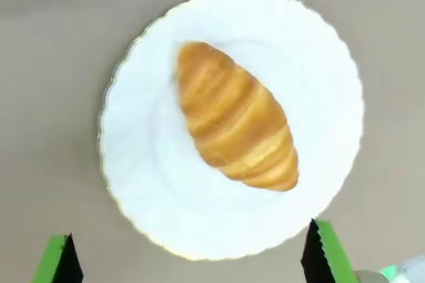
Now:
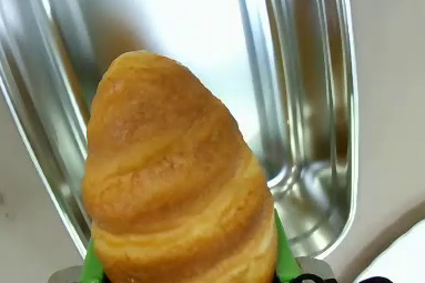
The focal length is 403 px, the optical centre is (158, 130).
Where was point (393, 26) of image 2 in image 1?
out of view
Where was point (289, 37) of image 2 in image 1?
out of view
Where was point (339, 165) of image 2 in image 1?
out of view
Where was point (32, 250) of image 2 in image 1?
out of view
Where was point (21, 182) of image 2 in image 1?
out of view
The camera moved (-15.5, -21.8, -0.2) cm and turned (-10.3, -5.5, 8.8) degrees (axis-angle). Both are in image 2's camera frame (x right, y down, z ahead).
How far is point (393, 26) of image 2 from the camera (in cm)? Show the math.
Match in image 1: out of view, so can't triangulate
Depth by eye: about 19.7 cm
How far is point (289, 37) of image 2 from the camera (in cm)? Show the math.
Match in image 1: out of view, so can't triangulate
Depth by eye: about 18.6 cm
